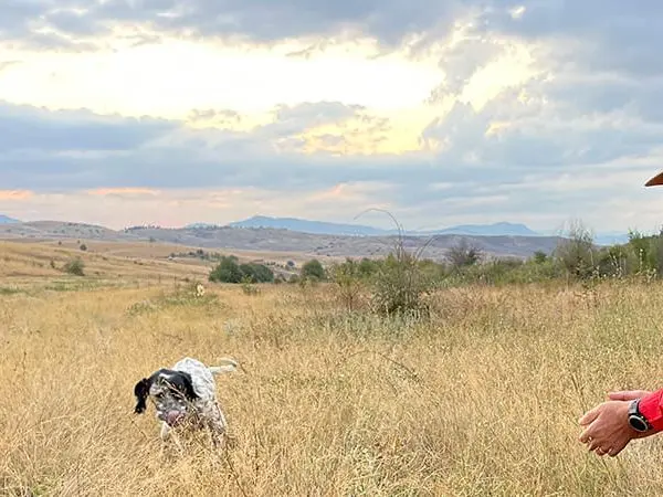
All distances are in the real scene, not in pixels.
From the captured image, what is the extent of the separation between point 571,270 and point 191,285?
17825 millimetres

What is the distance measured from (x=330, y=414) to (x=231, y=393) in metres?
1.44

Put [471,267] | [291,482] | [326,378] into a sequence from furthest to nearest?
[471,267]
[326,378]
[291,482]

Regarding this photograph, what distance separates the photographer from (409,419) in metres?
5.33

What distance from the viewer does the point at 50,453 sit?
180 inches

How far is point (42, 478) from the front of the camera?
4309 millimetres

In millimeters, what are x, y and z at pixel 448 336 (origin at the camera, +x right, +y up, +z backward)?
(1518, -1144, -8992)

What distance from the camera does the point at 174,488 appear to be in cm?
398

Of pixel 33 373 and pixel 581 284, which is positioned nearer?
pixel 33 373

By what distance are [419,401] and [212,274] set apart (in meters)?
50.6

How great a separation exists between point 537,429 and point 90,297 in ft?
84.6

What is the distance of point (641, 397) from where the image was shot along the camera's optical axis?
98.0 inches

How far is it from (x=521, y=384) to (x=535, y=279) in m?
12.6

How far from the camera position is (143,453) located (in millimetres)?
4727

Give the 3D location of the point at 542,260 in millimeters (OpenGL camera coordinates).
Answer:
(8860, -488, -29062)

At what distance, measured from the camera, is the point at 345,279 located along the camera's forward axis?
1339 centimetres

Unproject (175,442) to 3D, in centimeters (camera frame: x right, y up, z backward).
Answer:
(-112, -138, -493)

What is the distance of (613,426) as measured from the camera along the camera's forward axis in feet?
8.14

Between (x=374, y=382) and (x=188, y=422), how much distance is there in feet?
6.39

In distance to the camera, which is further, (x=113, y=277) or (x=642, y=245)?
(x=113, y=277)

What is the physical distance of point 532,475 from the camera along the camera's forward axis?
4211 mm

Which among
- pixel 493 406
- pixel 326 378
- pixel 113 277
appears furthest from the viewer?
pixel 113 277

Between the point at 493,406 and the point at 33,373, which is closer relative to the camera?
the point at 493,406
